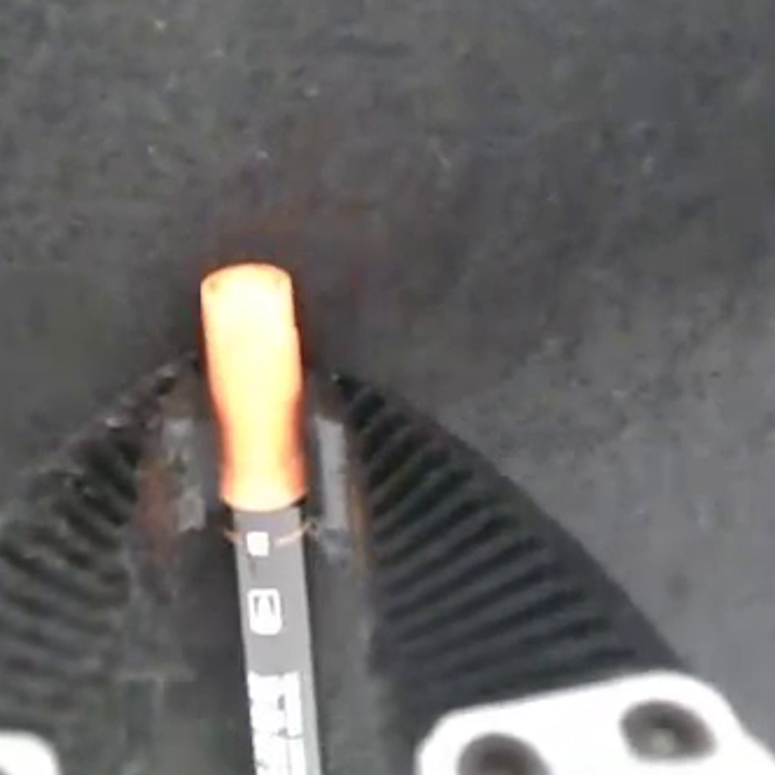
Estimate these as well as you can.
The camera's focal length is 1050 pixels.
the orange cap span (inches): 1.1
